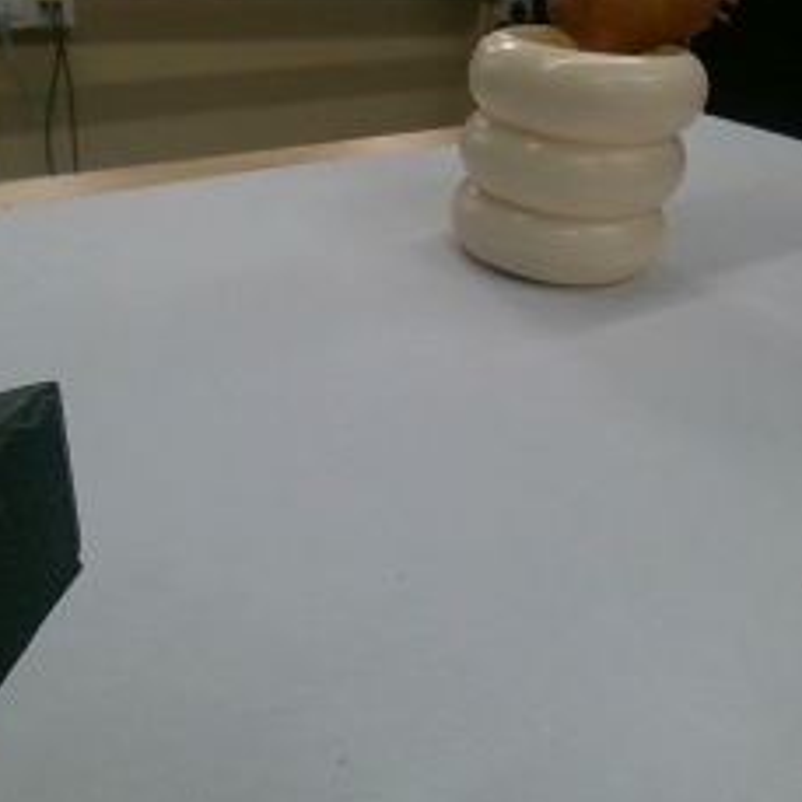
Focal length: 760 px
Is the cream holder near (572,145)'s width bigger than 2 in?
Yes.
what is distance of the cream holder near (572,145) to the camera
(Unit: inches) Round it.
Roughly 13 in.
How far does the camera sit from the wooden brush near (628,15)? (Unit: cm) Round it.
Roughly 33 cm.
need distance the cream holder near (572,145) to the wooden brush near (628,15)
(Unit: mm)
Roughly 65 mm.
